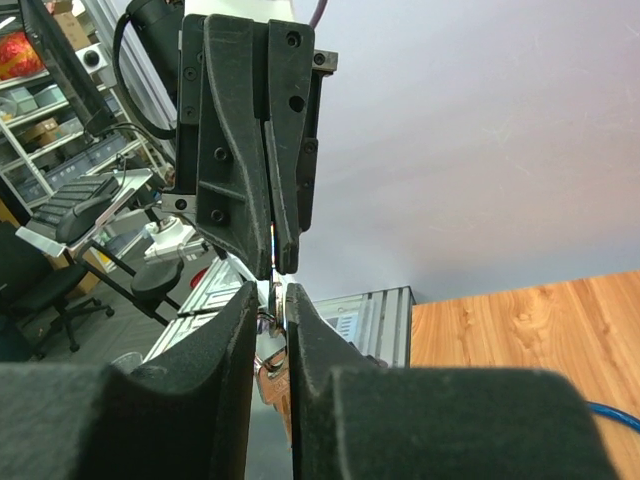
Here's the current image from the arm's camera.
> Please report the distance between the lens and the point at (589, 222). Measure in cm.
68
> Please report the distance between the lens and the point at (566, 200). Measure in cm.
67
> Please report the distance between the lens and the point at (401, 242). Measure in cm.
77
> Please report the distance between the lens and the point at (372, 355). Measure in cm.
70
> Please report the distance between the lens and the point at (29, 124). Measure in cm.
372
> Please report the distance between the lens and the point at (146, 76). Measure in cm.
67
